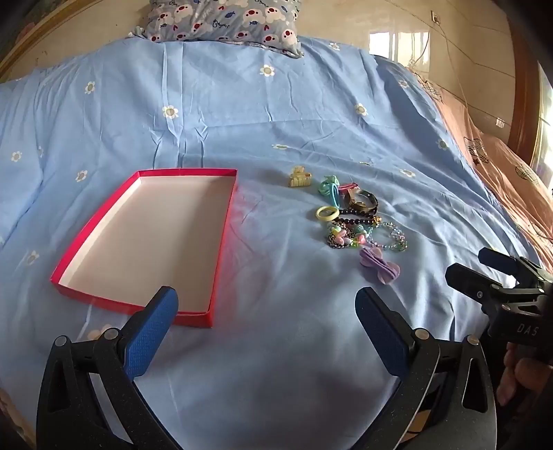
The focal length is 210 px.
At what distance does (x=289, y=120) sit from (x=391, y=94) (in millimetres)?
458

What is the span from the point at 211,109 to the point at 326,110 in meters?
0.347

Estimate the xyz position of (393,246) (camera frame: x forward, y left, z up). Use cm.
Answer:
(24.3, -16.6, -2.4)

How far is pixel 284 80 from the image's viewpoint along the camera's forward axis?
0.550 m

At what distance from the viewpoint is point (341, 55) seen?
55.8cm

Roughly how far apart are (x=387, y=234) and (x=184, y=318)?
10.64 inches

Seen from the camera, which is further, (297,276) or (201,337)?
(297,276)

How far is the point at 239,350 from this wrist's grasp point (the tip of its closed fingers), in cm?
7.1

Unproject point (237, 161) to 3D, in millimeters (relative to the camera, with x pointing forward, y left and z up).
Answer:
(433, 62, 139)

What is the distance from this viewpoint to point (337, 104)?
572 mm

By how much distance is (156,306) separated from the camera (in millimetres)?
82

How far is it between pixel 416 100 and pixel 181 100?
818 millimetres

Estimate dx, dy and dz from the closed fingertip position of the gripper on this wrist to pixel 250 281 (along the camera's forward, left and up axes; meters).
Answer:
(0.081, 0.016, -0.019)

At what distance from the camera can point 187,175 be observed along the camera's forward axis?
37.8 centimetres

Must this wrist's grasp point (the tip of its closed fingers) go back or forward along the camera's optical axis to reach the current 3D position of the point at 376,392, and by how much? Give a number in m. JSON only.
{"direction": "back", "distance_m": 0.019}

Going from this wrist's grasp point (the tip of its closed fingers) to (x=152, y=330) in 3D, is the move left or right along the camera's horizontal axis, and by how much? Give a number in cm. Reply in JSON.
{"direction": "left", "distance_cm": 4.9}

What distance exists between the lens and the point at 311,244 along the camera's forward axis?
25.3 centimetres

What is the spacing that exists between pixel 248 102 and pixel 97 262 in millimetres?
555

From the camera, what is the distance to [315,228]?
28.0cm

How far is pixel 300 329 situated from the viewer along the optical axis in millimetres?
164

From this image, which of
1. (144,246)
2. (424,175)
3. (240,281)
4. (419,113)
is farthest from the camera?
(419,113)

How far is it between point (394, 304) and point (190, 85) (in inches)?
26.59

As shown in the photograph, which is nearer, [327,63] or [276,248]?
[276,248]

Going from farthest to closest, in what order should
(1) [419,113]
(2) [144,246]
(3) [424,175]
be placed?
(1) [419,113], (3) [424,175], (2) [144,246]

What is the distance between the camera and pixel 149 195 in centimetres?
34.1

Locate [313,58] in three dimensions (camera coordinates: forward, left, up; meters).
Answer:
(0.540, -0.158, 0.572)
